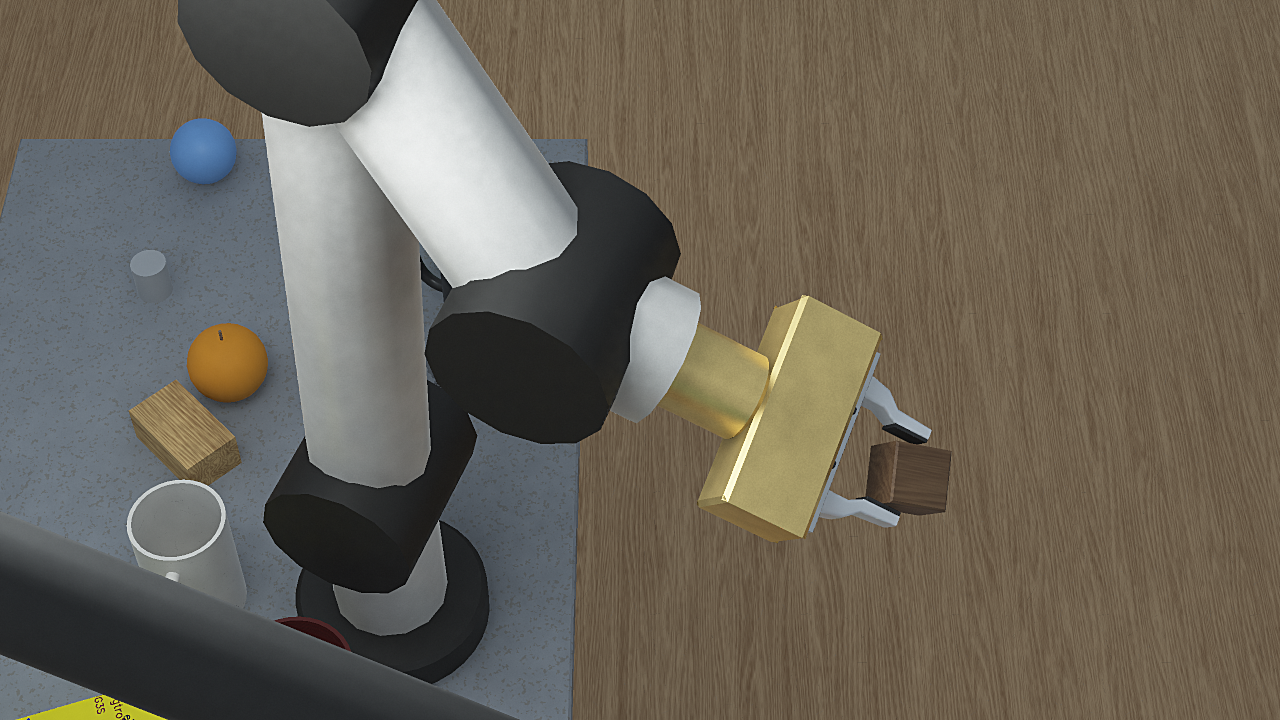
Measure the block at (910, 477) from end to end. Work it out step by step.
Physical span ≈ 4.6 cm
Edge pixels: (868, 473), (948, 482)
Apparent span = √((948 - 868)² + (482 - 473)²) = 81 px
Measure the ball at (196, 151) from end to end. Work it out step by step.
Physical span ≈ 5.6 cm
Edge pixels: (170, 151), (236, 151)
Apparent span = 236 - 170 = 66 px
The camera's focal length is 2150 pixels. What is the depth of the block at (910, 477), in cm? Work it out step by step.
Depth = focal length · physical span / apparent span = 2150 · 4.6 / 81 = 122.1 cm
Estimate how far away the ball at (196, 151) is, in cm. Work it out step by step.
Depth = focal length · physical span / apparent span = 2150 · 5.6 / 66 = 182.4 cm
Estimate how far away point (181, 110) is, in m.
3.07
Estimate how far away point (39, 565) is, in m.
0.84
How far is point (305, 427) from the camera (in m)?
1.39
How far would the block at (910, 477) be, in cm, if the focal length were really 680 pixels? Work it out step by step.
Depth = focal length · physical span / apparent span = 680 · 4.6 / 81 = 38.6 cm
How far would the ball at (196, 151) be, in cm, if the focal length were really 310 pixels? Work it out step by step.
Depth = focal length · physical span / apparent span = 310 · 5.6 / 66 = 26.3 cm
